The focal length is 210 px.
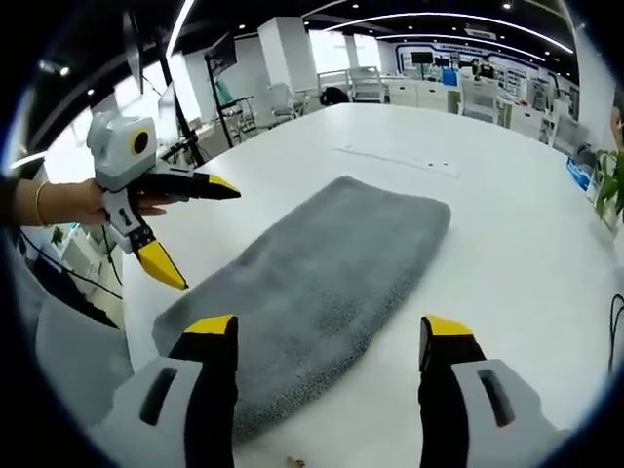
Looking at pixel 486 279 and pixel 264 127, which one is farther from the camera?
pixel 264 127

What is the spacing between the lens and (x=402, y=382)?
0.403ft

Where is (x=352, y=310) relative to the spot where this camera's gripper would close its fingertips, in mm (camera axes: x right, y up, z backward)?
(14, -14, -37)

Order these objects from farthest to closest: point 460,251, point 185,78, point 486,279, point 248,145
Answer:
1. point 185,78
2. point 248,145
3. point 460,251
4. point 486,279

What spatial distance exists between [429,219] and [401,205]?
0.146 feet

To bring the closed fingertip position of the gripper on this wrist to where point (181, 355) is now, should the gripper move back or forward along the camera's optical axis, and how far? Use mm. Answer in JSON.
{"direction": "back", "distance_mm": 68}

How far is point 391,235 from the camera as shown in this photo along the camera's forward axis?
215 millimetres

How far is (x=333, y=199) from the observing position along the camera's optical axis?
0.284 meters

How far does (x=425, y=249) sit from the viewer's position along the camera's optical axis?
189 millimetres

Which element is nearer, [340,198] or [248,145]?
[340,198]

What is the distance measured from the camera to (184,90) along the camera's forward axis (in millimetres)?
2966

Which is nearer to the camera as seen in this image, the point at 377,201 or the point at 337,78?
the point at 377,201

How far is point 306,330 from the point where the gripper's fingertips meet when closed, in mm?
50

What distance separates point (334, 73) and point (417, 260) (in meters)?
3.283

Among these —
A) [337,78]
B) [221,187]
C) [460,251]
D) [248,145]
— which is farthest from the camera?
[337,78]

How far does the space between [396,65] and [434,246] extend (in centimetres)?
742.8

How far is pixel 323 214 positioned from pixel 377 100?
283.8cm

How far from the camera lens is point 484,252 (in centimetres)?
19.2

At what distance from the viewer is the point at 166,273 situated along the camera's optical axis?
0.103m

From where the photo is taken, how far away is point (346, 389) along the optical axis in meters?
0.129

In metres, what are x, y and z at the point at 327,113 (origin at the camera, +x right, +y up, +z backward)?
(0.020, 0.528, -0.853)

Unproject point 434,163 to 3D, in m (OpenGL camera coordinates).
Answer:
(0.223, 0.130, -0.358)

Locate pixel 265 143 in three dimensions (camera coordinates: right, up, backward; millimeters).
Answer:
(-193, 286, -644)

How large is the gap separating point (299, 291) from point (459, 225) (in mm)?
215

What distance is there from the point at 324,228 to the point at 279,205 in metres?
0.124

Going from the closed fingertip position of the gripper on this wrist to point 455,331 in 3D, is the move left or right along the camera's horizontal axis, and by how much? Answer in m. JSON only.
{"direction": "right", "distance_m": 0.051}

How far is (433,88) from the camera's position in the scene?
1846 millimetres
